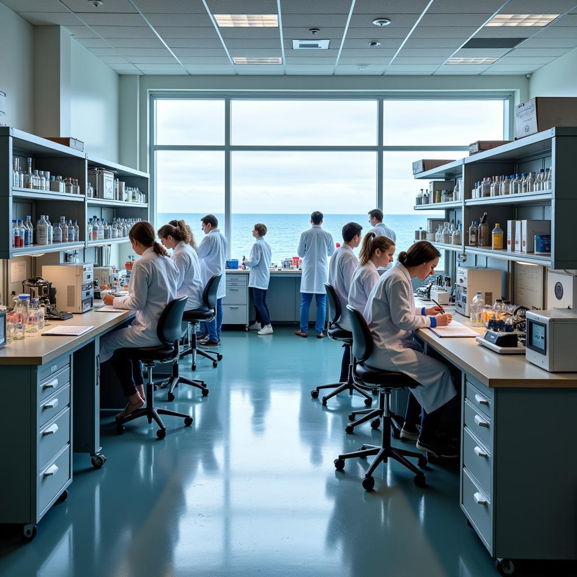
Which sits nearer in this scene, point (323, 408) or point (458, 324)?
point (458, 324)

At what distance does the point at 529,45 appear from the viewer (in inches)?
262

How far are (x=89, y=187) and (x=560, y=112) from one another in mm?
3713

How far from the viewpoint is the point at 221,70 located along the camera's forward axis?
7.96m

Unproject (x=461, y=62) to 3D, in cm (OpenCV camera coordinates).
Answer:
(208, -271, 747)

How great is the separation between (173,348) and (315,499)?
1.53m

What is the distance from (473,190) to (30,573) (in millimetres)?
3653

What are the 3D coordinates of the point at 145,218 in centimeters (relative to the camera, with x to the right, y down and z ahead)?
(-168, -82, 727)

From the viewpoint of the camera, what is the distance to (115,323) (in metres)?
3.98

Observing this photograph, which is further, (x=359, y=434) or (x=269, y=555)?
(x=359, y=434)

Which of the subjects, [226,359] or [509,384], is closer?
[509,384]

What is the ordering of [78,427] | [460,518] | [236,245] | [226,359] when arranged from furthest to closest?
[236,245]
[226,359]
[78,427]
[460,518]

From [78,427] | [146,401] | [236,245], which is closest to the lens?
[78,427]

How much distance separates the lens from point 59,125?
19.6ft

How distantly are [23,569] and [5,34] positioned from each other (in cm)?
461

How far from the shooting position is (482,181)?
4535mm

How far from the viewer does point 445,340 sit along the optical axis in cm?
343

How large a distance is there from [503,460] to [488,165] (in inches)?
105

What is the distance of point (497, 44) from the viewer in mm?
6648

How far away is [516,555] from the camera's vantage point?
8.05 feet

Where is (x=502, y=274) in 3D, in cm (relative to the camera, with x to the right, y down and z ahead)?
(154, -10, 446)

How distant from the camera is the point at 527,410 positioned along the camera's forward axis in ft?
8.11

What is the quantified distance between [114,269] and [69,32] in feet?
7.94
